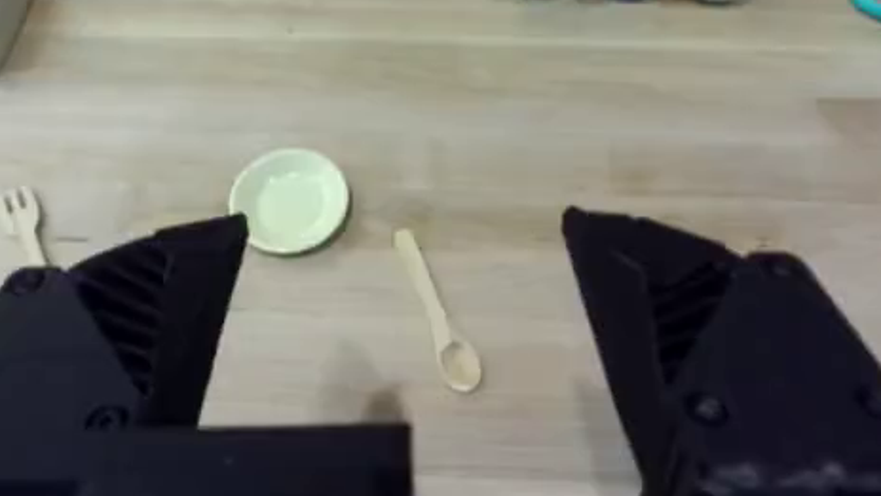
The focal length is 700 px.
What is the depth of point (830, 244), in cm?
45.8
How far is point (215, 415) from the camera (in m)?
0.405
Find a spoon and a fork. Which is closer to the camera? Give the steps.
Spoon: pixel (460, 369), depth ~ 41.3 cm
Fork: pixel (18, 206), depth ~ 47.7 cm
Compare the depths: 41.3 < 47.7
Closer: spoon
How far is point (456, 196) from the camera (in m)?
0.478
